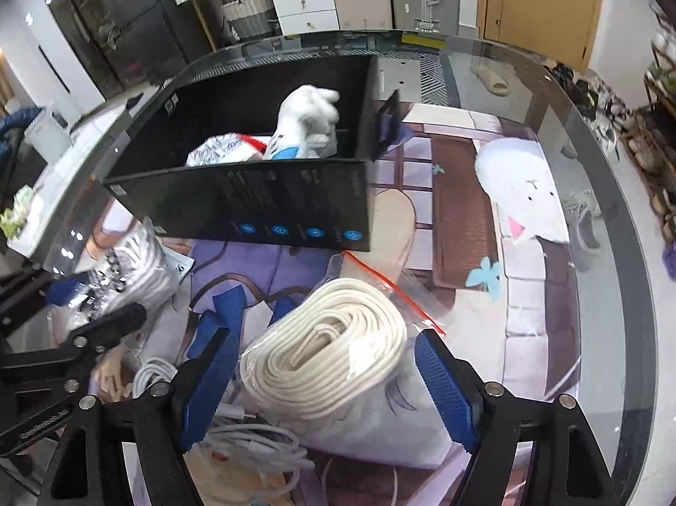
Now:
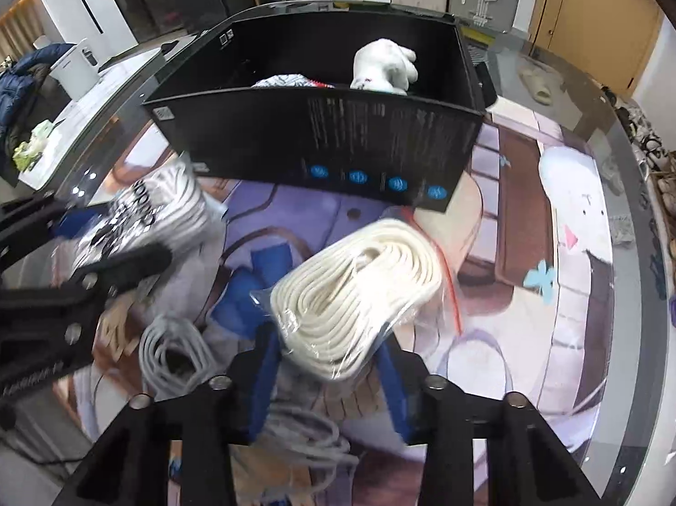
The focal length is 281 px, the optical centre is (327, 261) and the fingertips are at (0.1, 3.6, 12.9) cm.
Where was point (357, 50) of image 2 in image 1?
[283, 100]
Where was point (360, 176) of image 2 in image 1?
[281, 229]
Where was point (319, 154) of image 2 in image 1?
[242, 215]
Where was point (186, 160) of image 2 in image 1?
[149, 224]
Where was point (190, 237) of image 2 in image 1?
[160, 294]
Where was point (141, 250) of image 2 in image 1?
[120, 311]
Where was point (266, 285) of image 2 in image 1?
[227, 323]
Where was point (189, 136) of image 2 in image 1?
[144, 207]
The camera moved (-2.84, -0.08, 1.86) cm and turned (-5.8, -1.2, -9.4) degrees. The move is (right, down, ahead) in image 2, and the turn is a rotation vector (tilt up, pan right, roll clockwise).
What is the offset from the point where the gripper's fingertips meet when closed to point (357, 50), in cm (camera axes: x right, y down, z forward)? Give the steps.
Same point in image 1: (283, 100)
Lens distortion: too large to triangulate
Depth by eye ~ 15.4 cm
Right of the camera ~ 2.1 cm
Down from the camera ~ -14.8 cm
From the fingertips = (right, down, depth) - fingertips = (2.1, -14.8, 15.4) - (0.1, 3.6, 12.9) = (2.0, -18.4, 2.5) cm
Would the fingertips close on that exact spot? no
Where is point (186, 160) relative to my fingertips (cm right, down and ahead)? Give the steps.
Same point in image 1: (149, 224)
Lens distortion: too large to triangulate
Depth by eye ~ 13.9 cm
Right of the camera ~ -8.1 cm
Down from the camera ~ -5.8 cm
From the fingertips = (right, down, depth) - fingertips = (-8.1, -5.8, 13.9) - (0.1, 3.6, 12.9) = (-8.2, -9.4, 1.0) cm
Would the fingertips close on that exact spot? no
